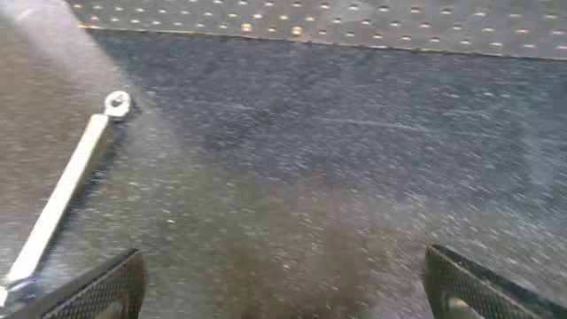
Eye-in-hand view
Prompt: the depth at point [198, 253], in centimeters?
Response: Approx. 19.5 centimeters.

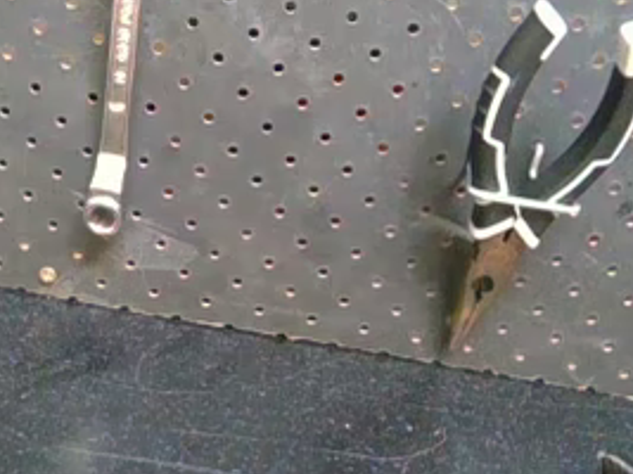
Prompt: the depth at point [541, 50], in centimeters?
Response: Approx. 29.6 centimeters.

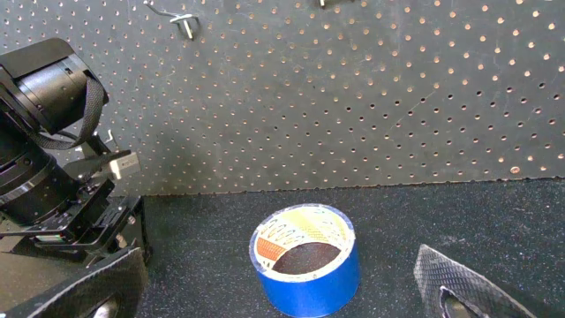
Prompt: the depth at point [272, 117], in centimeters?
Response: Approx. 35.6 centimeters.

